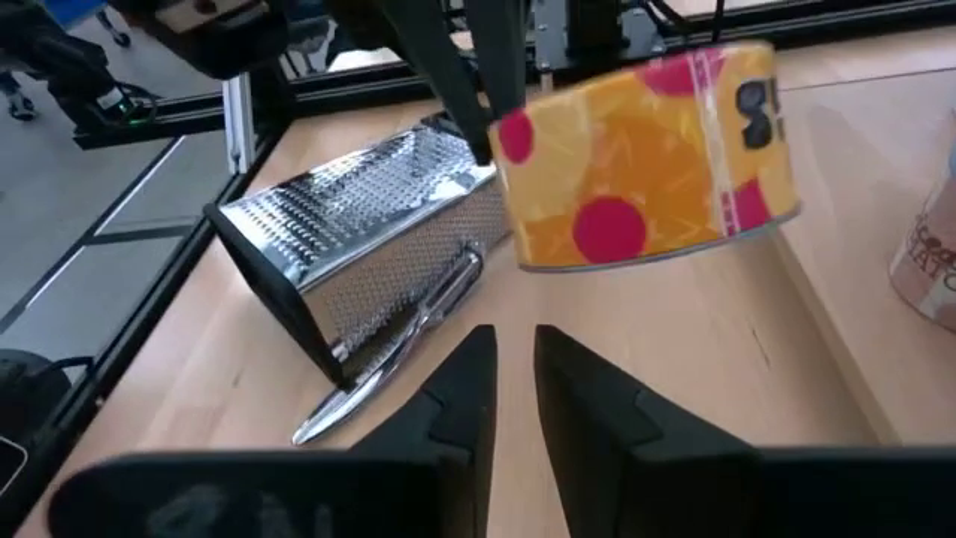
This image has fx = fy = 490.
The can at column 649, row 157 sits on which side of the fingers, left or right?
Right
